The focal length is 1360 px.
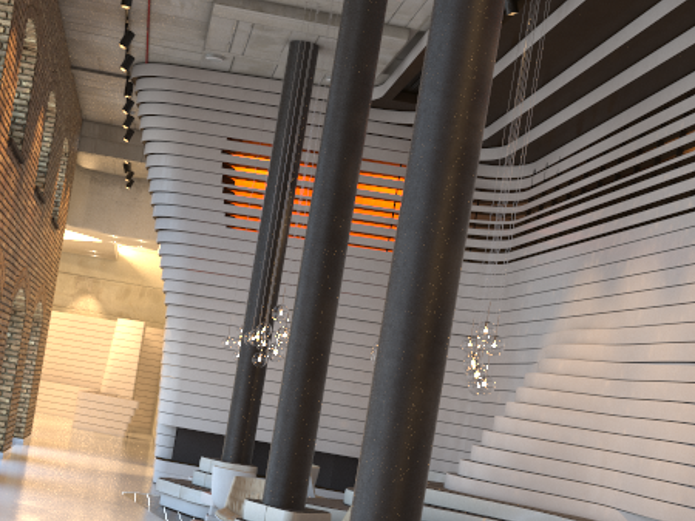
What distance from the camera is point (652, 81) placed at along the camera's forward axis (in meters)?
14.3

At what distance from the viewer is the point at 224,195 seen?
20.1 meters

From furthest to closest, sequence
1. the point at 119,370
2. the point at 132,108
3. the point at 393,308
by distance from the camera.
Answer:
the point at 119,370 > the point at 132,108 > the point at 393,308

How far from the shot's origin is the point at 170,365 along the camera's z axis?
20236 mm

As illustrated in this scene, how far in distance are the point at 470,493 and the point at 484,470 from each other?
0.29 metres

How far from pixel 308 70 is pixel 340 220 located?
591 centimetres

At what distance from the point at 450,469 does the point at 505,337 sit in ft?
7.24

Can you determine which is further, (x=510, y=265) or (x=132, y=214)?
(x=132, y=214)

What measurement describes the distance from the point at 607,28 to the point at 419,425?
7.91m

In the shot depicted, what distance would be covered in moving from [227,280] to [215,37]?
3961 millimetres

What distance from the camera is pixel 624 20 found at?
44.9 feet

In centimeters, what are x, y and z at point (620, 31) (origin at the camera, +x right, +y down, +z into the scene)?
(269, -225, 1398)

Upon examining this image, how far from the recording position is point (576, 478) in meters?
14.0

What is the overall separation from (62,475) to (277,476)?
27.2 feet

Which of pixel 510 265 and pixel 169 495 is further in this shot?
pixel 510 265

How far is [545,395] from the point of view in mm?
14746

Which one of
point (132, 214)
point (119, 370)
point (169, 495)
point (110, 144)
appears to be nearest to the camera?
point (169, 495)

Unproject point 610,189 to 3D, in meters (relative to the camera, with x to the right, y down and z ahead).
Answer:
(2.94, -0.78, 15.65)

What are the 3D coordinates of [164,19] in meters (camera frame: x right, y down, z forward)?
(-2.36, -3.08, 17.66)

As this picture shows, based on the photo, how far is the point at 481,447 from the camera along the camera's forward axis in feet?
49.0

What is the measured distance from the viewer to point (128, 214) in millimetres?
32469

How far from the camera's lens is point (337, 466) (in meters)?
20.2

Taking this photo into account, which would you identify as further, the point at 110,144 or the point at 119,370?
the point at 119,370
